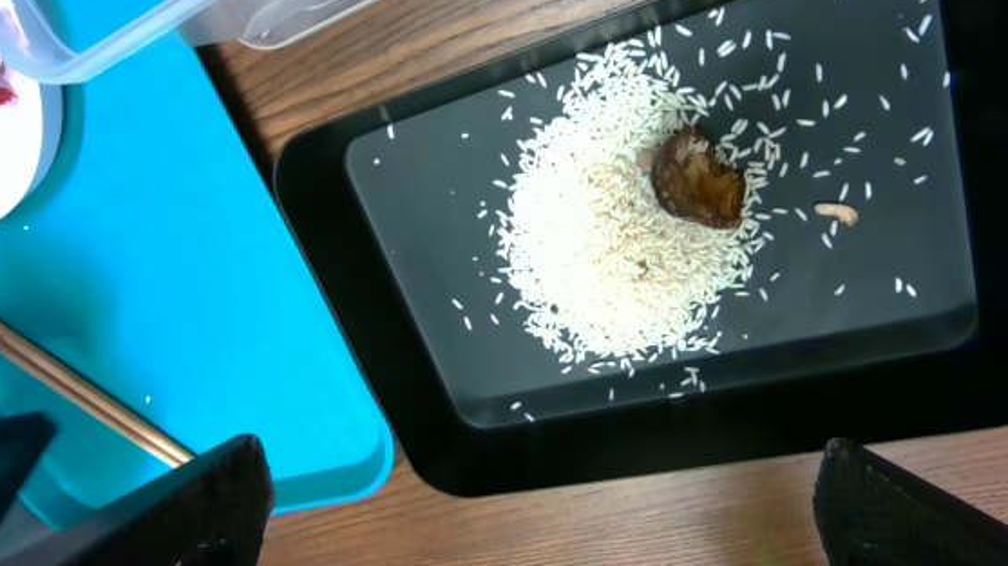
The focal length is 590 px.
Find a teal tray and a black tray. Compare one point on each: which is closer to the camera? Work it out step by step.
Teal tray: pixel (140, 266), depth ≈ 32.2 cm
Black tray: pixel (945, 364), depth ≈ 24.9 cm
Compare the depths: 24.9 < 32.2
Closer: black tray
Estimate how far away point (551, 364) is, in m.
0.294
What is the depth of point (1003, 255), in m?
0.222
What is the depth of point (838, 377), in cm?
26.3
